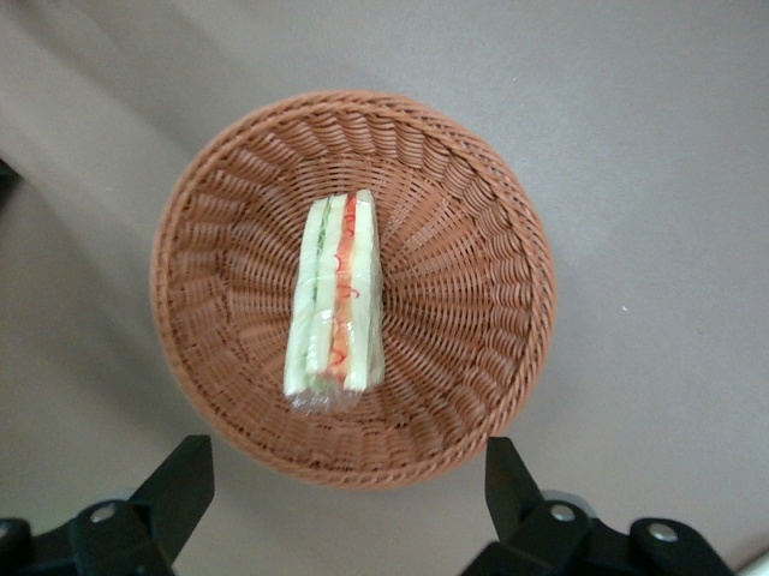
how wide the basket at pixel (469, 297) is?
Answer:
Approximately 0.290m.
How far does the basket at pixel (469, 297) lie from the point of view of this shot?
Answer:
Approximately 0.362m.
